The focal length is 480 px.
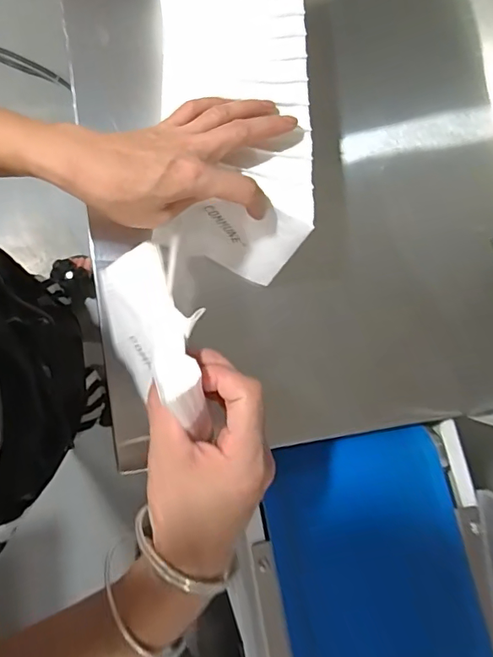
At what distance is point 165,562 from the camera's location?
0.325 metres

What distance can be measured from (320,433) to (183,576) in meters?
0.203

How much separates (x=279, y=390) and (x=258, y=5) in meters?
0.344

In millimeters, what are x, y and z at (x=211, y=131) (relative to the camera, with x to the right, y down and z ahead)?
(-26, -141, 313)

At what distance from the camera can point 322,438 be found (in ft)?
1.612

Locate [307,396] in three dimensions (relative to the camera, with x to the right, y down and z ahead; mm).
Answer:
(45, 45, 511)

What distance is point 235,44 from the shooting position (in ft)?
1.142

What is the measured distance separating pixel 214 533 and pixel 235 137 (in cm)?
23.8

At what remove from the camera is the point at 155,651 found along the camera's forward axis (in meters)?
0.328

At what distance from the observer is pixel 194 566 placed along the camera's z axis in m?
0.322

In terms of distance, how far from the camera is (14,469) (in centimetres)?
38.5

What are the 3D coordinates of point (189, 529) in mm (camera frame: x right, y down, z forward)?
(-41, 101, 321)

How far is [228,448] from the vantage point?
12.52 inches

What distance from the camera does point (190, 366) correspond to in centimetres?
30.7

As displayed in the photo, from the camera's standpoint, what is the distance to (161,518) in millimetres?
322
